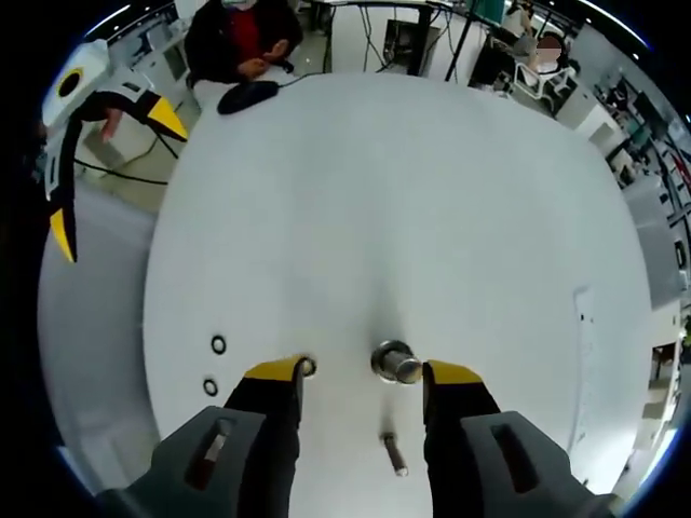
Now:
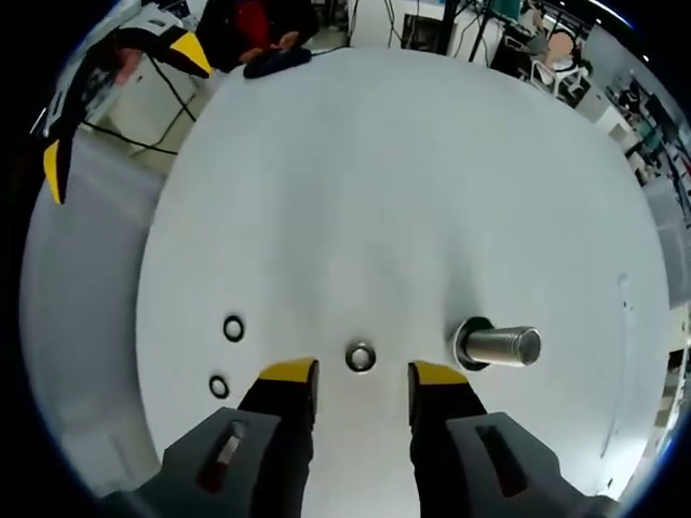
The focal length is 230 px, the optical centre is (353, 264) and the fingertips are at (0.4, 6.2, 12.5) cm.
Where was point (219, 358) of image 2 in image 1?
[209, 367]
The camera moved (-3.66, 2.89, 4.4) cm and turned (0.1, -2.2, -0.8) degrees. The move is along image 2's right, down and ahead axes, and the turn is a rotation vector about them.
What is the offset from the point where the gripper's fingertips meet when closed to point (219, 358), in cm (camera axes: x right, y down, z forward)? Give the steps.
Match in image 1: (209, 367)
Lens distortion: too large to triangulate
Estimated depth ≈ 13.3 cm
Right of the camera ≈ -9.5 cm
Down from the camera ≈ 6.7 cm
From the fingertips = (right, down, depth) − fingertips = (-9.5, 6.7, 13.3) − (0.4, 6.2, 12.5) = (-9.9, 0.5, 0.8) cm
Between the fingers? no
